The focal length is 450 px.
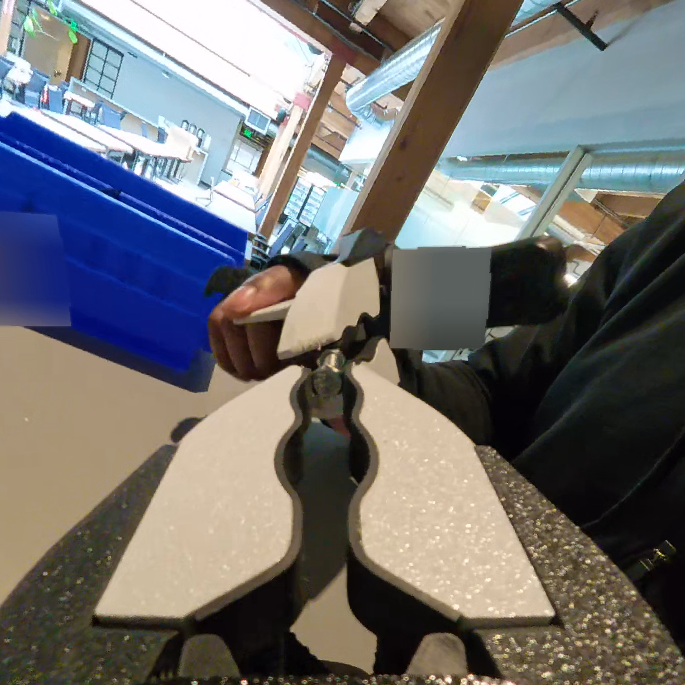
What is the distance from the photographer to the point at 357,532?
0.07 m

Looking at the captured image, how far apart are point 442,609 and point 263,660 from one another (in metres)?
0.14

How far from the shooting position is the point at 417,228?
4.60 metres

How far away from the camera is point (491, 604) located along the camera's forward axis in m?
0.06

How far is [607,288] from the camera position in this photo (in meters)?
0.41

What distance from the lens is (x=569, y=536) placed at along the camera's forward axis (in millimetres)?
74

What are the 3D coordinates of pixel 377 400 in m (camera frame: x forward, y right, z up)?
(0.111, 0.008, -0.016)

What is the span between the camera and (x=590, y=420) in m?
0.32

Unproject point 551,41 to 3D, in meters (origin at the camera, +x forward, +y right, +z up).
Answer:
(3.995, 1.617, 2.250)

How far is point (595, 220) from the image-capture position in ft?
13.22

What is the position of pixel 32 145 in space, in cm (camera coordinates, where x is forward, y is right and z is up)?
(47.7, -31.1, 18.7)

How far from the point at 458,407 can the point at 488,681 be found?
36.4 centimetres

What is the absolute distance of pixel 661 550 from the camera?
242 mm

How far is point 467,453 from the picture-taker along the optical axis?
0.306ft
